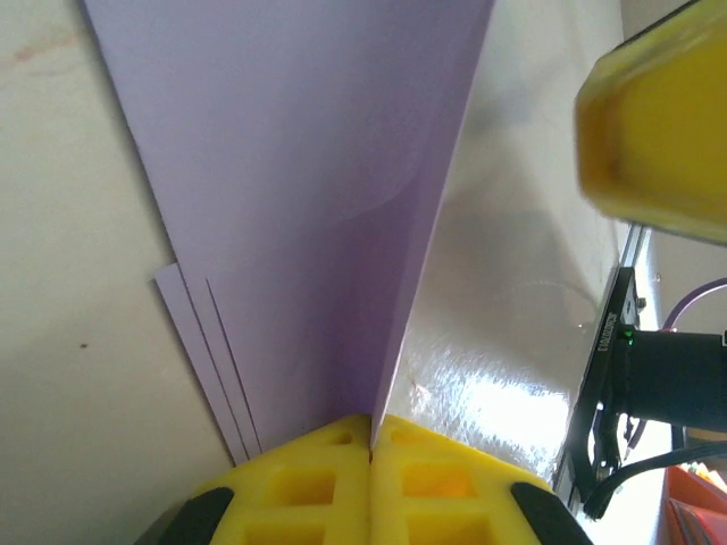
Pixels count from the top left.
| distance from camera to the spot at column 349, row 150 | 104 mm |
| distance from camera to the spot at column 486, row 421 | 162 mm |
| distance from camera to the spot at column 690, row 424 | 274 mm |
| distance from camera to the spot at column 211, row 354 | 76 mm |
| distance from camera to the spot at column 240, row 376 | 80 mm |
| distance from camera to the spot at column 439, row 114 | 137 mm |
